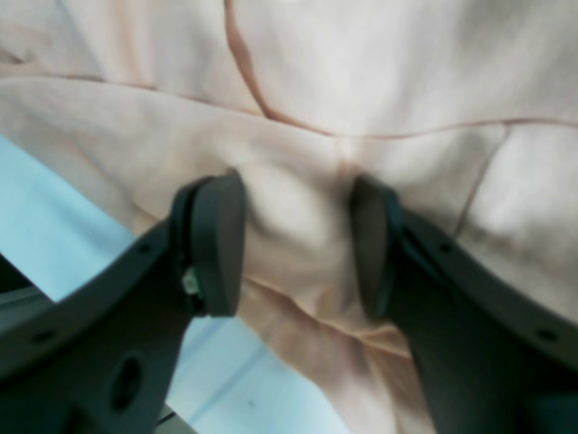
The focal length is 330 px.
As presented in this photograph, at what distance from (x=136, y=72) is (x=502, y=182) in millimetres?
139

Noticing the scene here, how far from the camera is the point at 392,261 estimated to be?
8.9 centimetres

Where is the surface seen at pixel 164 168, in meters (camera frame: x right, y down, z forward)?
(-0.051, -0.020, 0.135)

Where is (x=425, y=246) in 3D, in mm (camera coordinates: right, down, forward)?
(33, 7, 80)

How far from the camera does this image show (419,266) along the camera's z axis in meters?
0.079

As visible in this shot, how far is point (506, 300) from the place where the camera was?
6.2 centimetres

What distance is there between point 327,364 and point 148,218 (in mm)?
96

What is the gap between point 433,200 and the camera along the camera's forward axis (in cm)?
10.4

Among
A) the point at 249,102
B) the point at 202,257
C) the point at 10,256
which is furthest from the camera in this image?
the point at 10,256

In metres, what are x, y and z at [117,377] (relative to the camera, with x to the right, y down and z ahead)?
(-0.034, 0.032, 0.066)

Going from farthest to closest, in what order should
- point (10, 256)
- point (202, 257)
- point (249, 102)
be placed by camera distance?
point (10, 256) → point (249, 102) → point (202, 257)

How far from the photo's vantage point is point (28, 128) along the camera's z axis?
165mm

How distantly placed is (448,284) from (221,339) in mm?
121

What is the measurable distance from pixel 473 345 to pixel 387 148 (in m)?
0.065

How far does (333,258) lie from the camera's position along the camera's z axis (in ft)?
0.381

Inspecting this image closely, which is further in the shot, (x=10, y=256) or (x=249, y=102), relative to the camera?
(x=10, y=256)

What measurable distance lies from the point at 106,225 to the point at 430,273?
167 millimetres

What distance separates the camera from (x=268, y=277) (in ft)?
0.413

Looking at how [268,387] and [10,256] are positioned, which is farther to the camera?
[10,256]

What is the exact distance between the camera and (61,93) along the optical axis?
14.5cm

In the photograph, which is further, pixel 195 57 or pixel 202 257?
pixel 195 57

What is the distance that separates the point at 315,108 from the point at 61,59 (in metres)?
0.122

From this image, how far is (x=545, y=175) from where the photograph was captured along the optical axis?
9.1 cm
